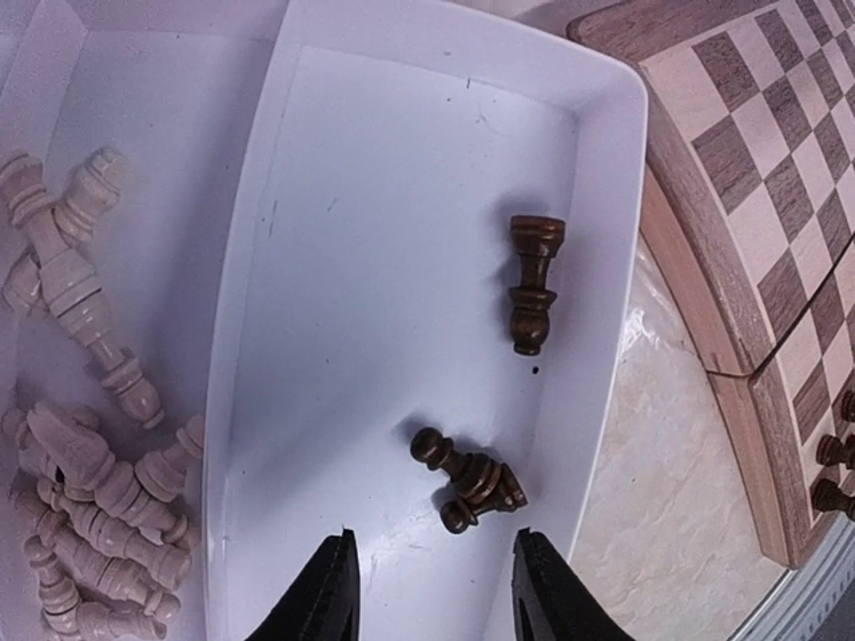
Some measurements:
The white plastic tray at pixel column 388, row 227 closer than 5 centimetres to the fingertips? True or false?
=> False.
